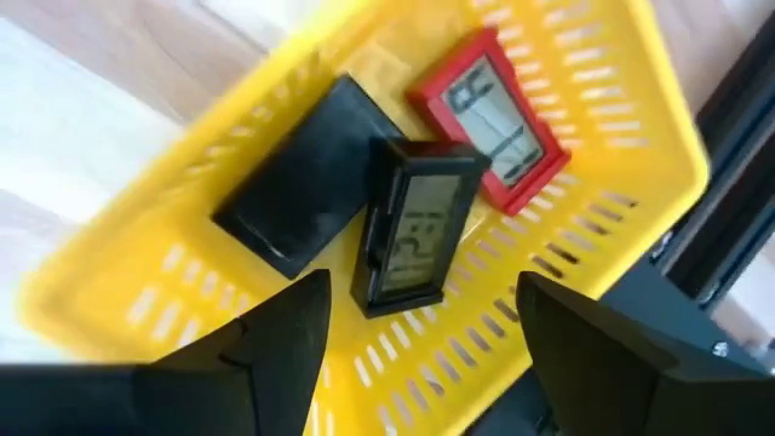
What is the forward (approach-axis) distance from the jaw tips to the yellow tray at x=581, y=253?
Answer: 32 mm
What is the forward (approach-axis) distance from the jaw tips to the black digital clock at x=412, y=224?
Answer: 25 mm
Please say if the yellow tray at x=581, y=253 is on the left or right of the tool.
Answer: right
